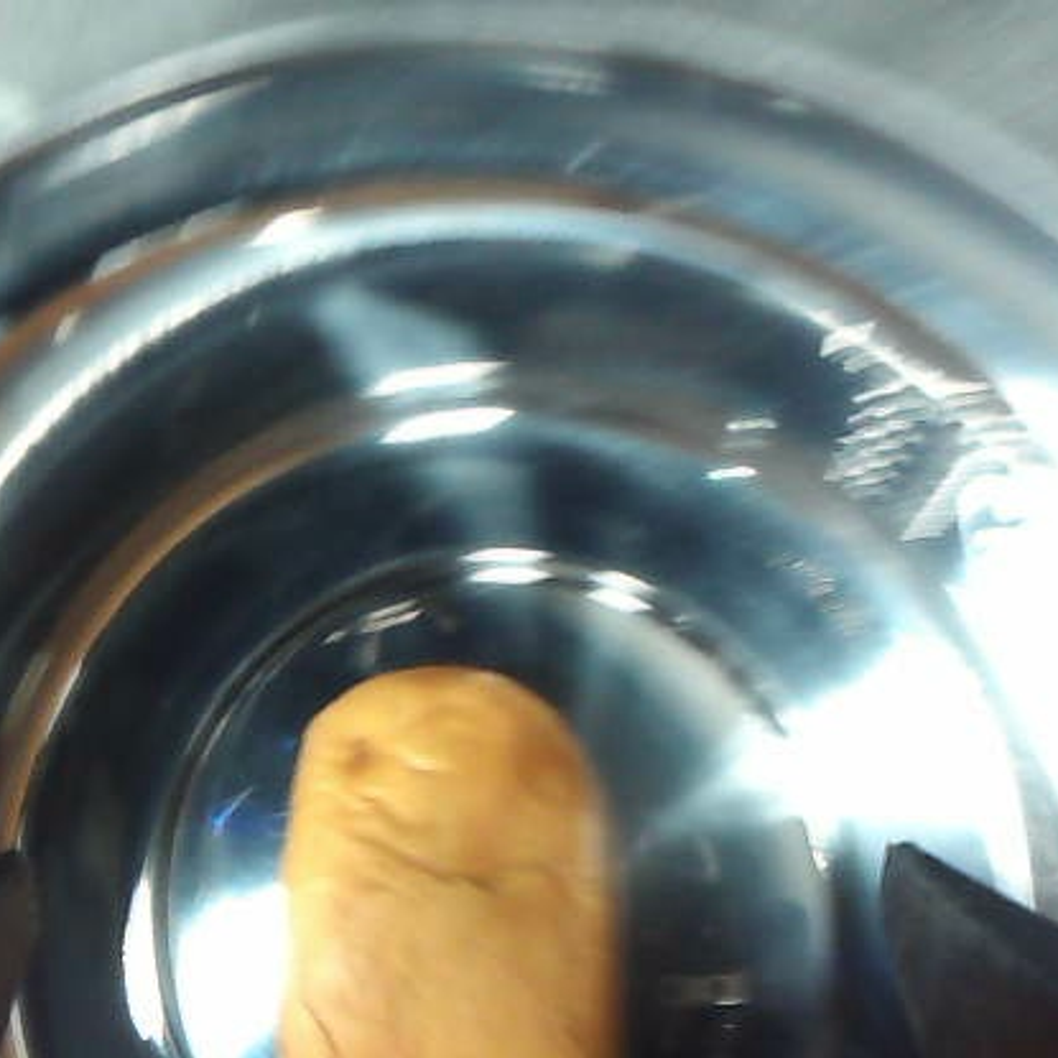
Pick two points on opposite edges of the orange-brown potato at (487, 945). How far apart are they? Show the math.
True size ≈ 4.5 cm
Edge pixels: (291, 945), (615, 945)
Apparent size = 615 - 291 = 324 px
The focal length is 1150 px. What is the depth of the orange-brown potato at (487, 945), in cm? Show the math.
Distance = focal length * true size / apparent size = 1150 * 4.5 / 324 = 16.0 cm
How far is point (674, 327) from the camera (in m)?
0.16
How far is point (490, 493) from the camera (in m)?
0.20
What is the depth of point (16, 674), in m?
0.19
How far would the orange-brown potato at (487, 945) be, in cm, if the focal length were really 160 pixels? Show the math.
Distance = focal length * true size / apparent size = 160 * 4.5 / 324 = 2.2 cm
